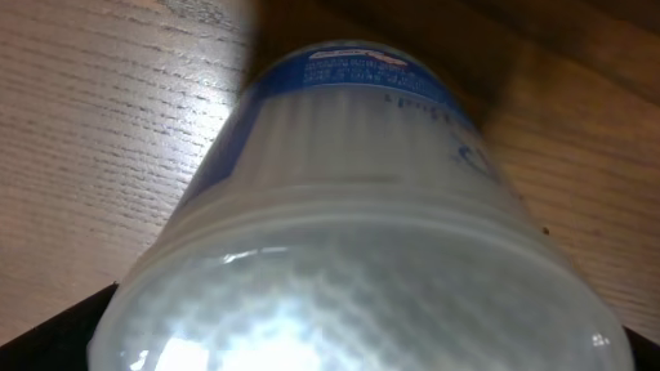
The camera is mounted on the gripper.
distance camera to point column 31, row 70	12.1 centimeters.
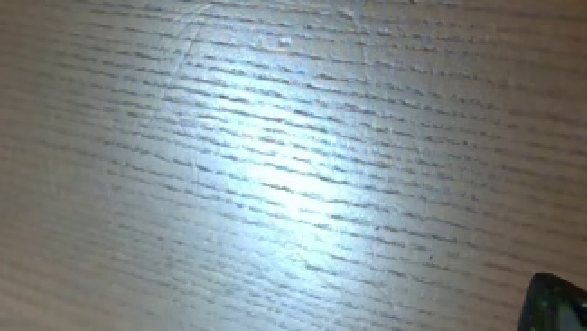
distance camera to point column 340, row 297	18.8 centimeters.
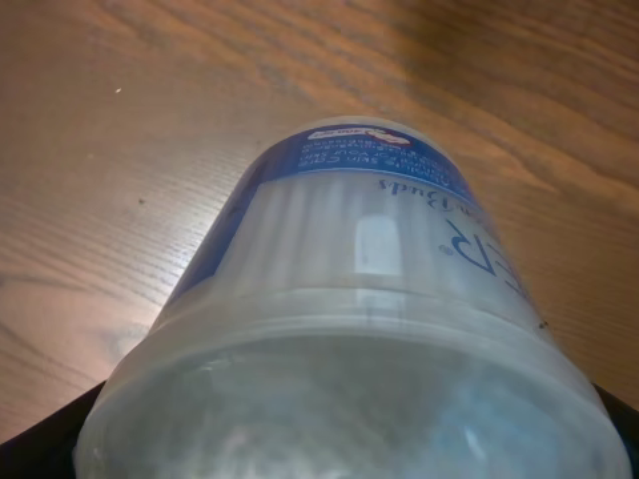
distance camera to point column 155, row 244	31.1 centimeters.
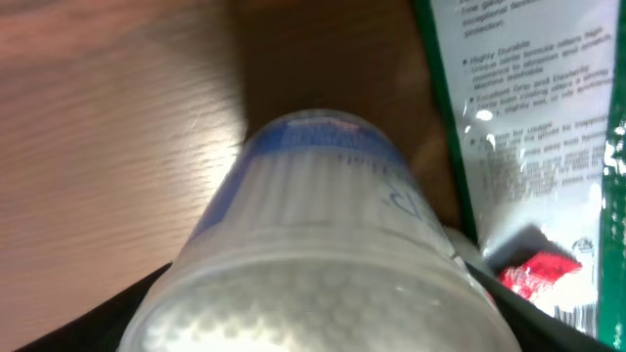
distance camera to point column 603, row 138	12.0 centimeters.
